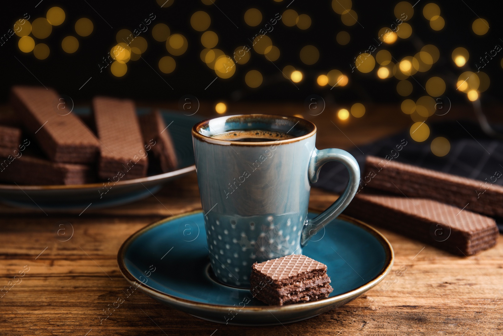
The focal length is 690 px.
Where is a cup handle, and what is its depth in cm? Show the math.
Position in the image: (342, 198)
Edges: (304, 246), (341, 150)
Apparent size = √((341 - 304)² + (246 - 150)²) = 103 px
Actual size ≈ 5.5 cm
Distance from the camera = focal length · actual size / apparent size = 690 · 5.5 / 103 = 36.8 cm
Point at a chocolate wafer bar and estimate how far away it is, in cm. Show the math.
Position in the image: (427, 221)
Edges: (350, 203), (496, 238)
Apparent size = √((496 - 350)² + (238 - 203)²) = 150 px
Actual size ≈ 9.6 cm
Distance from the camera = focal length · actual size / apparent size = 690 · 9.6 / 150 = 44.2 cm
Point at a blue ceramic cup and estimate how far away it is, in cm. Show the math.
Position in the image: (261, 191)
Edges: (225, 283), (289, 117)
Apparent size = √((289 - 225)² + (283 - 117)²) = 178 px
Actual size ≈ 9.4 cm
Distance from the camera = focal length · actual size / apparent size = 690 · 9.4 / 178 = 36.4 cm
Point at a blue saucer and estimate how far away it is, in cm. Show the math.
Position in the image: (210, 299)
Edges: (121, 271), (391, 267)
Apparent size = √((391 - 121)² + (271 - 267)²) = 270 px
Actual size ≈ 14.6 cm
Distance from the camera = focal length · actual size / apparent size = 690 · 14.6 / 270 = 37.3 cm
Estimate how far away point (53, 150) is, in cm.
49.4
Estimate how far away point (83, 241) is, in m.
0.45
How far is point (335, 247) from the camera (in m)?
0.40
